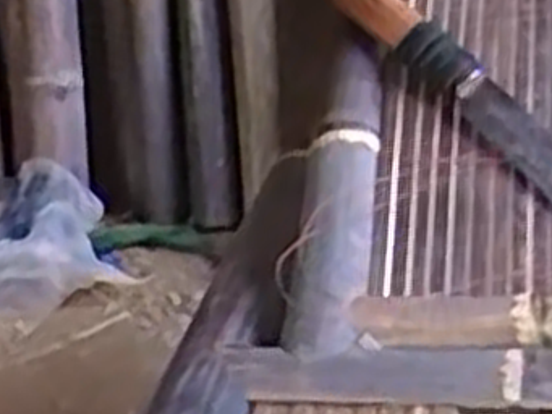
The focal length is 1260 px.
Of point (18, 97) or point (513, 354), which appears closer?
point (513, 354)

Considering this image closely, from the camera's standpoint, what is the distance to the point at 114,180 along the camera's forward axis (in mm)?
1940

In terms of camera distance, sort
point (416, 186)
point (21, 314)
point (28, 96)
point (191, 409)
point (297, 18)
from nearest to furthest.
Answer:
point (191, 409)
point (416, 186)
point (297, 18)
point (21, 314)
point (28, 96)

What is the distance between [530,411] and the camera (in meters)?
0.792

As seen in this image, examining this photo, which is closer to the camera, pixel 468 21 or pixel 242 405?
pixel 242 405

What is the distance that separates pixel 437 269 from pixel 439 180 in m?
0.074

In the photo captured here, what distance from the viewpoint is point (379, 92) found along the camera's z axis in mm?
949

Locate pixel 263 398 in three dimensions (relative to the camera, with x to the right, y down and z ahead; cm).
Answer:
(-0.9, 12.7, 82.9)

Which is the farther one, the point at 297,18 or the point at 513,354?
the point at 297,18

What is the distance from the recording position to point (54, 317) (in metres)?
1.649

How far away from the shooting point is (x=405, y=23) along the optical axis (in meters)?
0.944

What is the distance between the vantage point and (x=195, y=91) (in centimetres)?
180.8

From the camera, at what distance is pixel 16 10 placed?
1828 millimetres

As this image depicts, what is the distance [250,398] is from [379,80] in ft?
0.891

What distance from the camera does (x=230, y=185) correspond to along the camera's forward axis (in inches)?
71.05

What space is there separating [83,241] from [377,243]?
87.1cm

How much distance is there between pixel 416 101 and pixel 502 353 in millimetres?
221

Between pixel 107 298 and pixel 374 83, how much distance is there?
0.812 metres

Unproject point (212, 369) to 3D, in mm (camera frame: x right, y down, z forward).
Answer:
(-42, 108, 831)

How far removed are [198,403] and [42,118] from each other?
110.3cm

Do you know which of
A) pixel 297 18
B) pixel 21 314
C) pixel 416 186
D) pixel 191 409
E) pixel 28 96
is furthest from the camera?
pixel 28 96

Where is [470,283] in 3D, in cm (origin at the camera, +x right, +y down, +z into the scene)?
(13.1, 5.2, 85.8)

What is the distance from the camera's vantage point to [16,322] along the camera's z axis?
1609mm
